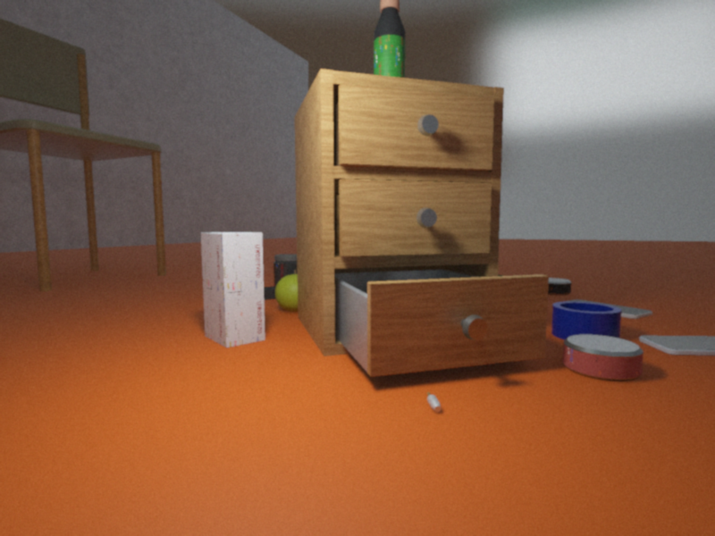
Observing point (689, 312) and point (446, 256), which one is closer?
point (446, 256)

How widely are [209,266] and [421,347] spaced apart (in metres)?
0.361

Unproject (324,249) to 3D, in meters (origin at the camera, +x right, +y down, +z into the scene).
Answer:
(-0.044, -0.025, 0.563)

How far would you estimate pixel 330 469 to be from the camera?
0.312m

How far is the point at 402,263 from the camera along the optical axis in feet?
1.960

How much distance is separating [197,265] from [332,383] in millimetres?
1543

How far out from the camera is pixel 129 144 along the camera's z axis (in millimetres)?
1347

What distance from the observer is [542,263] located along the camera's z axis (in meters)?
1.944

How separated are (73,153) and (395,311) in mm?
1505

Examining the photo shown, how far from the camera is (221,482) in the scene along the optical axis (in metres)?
0.296

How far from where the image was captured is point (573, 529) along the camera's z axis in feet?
0.820

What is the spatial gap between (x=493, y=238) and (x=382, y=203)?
0.191m

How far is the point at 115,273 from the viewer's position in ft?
5.119

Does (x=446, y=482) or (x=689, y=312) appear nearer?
(x=446, y=482)

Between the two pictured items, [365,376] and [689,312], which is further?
[689,312]

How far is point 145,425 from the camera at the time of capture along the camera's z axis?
1.247ft

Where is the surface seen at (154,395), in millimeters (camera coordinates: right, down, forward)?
(-218, 136, 448)
